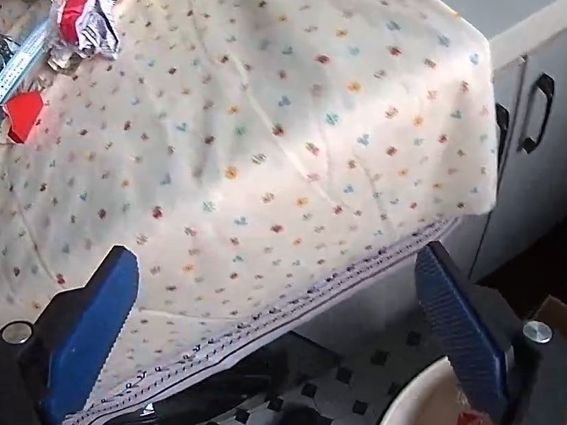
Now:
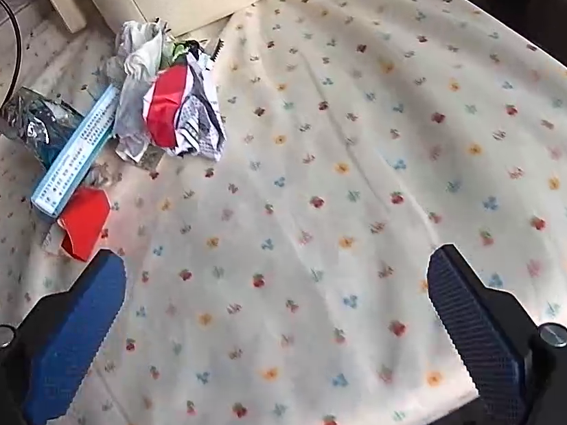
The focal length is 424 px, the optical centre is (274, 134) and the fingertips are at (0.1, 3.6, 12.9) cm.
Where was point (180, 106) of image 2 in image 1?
[82, 15]
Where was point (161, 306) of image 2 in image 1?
[65, 157]
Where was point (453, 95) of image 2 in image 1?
out of view
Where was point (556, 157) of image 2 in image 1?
[348, 16]
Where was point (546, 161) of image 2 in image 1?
[339, 19]
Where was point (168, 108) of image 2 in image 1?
[73, 16]
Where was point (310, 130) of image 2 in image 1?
[177, 29]
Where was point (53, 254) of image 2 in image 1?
[3, 144]
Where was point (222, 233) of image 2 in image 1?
[110, 101]
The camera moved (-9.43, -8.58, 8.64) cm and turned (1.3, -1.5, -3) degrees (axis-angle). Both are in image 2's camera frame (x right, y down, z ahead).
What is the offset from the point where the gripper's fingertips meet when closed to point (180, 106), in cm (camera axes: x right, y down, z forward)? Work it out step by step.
In image 1: (82, 15)
Lens distortion: too large to triangulate
Depth ≈ 24.0 cm
Right of the camera = (x - centre x) · depth / focal length = (180 - 274) · 24.0 / 424 = -5.3 cm
Down from the camera = (y - centre y) · depth / focal length = (106 - 134) · 24.0 / 424 = -1.6 cm
Offset = (right, down, depth) - fingertips = (-5.3, -1.6, 24.0) - (0.1, 3.6, 12.9) = (-5.4, -5.2, 11.1) cm
Between the fingers? no
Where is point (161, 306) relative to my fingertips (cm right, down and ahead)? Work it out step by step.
In image 1: (65, 157)
Lens distortion: too large to triangulate
Depth ≈ 23.0 cm
Right of the camera ≈ -6.7 cm
Down from the camera ≈ 10.2 cm
Offset = (right, down, depth) - fingertips = (-6.7, 10.2, 23.0) - (0.1, 3.6, 12.9) = (-6.8, 6.6, 10.1) cm
Between the fingers? no
